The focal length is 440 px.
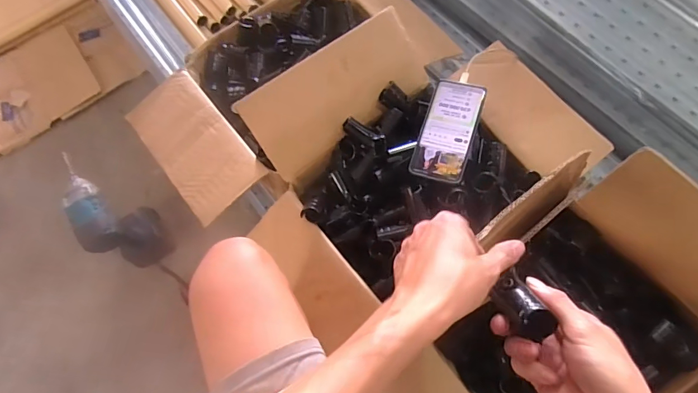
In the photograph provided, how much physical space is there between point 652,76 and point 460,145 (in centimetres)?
41.7

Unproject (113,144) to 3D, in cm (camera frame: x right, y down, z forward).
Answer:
(-56.9, -12.5, 107.2)

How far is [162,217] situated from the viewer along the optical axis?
3.017 feet

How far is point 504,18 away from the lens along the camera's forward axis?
3.038 ft

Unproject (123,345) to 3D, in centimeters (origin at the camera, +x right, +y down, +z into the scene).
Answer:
(-43.1, 28.5, 84.3)

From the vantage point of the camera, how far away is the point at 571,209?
0.665 metres

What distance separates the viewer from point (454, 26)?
101.4cm

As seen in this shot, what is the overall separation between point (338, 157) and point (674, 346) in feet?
1.762

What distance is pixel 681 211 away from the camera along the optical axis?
53.2cm

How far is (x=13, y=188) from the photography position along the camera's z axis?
1040 mm

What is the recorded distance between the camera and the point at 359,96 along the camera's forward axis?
696 millimetres

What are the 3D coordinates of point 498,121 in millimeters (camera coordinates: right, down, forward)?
(242, -121, 705)

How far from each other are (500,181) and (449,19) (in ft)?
1.771

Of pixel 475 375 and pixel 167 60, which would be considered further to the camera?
pixel 167 60

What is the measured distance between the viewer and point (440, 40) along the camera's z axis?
80.4 centimetres

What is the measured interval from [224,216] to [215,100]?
25.9cm

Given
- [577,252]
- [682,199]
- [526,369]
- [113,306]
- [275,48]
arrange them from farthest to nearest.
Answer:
[113,306]
[275,48]
[577,252]
[682,199]
[526,369]

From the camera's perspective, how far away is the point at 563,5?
82.2 centimetres

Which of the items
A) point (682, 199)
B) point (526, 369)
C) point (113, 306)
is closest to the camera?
point (526, 369)

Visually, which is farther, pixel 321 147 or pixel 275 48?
pixel 275 48

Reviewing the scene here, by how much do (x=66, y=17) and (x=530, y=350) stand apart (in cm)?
137.7

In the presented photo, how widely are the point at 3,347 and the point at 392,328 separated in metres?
0.938

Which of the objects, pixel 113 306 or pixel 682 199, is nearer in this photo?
pixel 682 199
